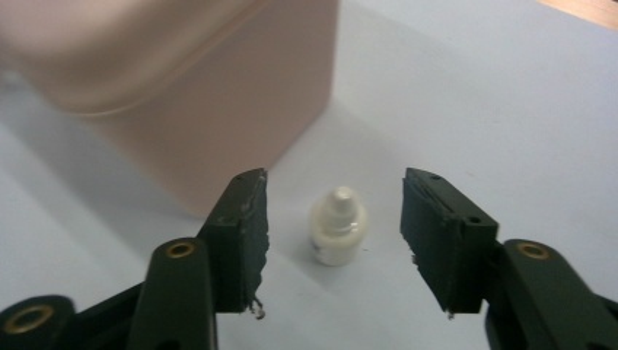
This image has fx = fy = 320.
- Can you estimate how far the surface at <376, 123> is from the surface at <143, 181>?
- 18.3 centimeters
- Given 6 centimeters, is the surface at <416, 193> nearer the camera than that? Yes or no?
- No
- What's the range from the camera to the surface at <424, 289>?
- 19.6 centimeters
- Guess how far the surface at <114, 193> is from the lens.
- 23.2 centimeters
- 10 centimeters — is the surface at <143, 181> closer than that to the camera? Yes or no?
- No
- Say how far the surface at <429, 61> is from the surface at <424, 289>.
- 19.1 centimeters
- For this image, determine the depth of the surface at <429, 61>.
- 27.7 centimeters
